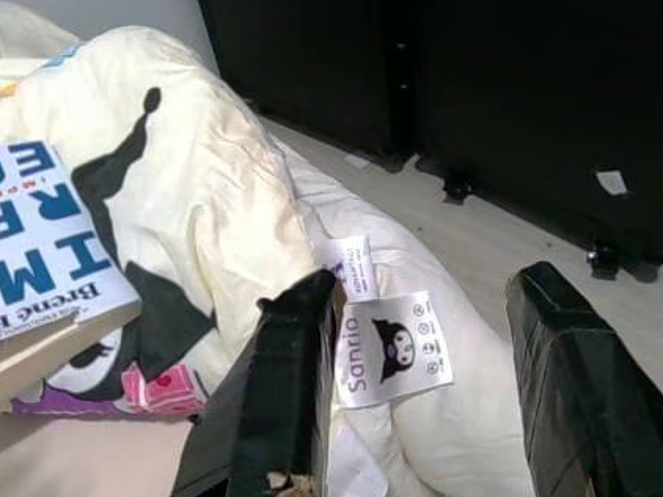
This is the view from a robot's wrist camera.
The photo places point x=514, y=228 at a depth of 1051 mm.
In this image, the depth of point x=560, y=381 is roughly 78 mm.
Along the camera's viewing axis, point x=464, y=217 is 1085 mm out.
